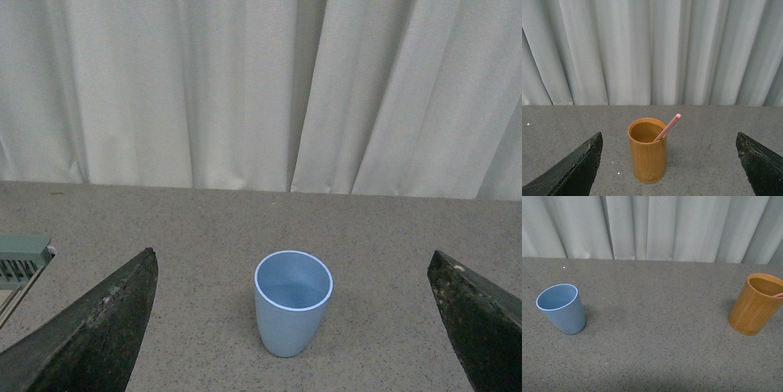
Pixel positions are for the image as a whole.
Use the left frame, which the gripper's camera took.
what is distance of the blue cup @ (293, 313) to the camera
Close to 299 millimetres.
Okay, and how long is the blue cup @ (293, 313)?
Approximately 117 millimetres.
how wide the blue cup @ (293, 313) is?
Close to 72 millimetres.
